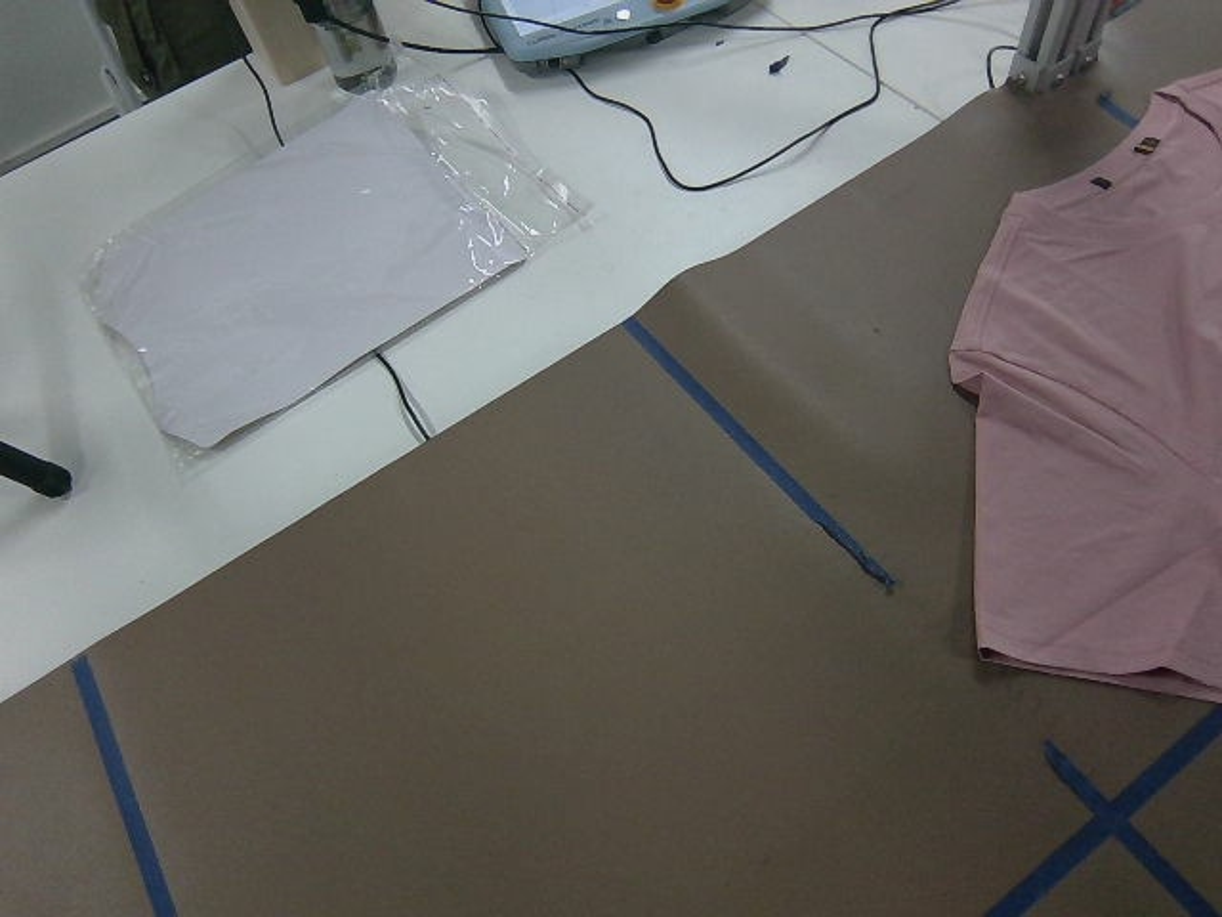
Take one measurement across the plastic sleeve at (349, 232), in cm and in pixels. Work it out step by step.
Real size ≈ 41.2 cm
Endpoints: (126, 364), (506, 140)
Size in pixels = √((506 - 126)² + (364 - 140)²) = 441 px
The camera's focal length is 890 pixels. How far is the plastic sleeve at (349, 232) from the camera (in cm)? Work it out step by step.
Distance = focal length · real size / size in pixels = 890 · 41.2 / 441 = 83.1 cm
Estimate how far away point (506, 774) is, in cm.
46.3
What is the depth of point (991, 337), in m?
0.567
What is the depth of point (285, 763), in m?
0.481
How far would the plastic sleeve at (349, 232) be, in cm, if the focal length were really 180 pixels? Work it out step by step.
Distance = focal length · real size / size in pixels = 180 · 41.2 / 441 = 16.8 cm
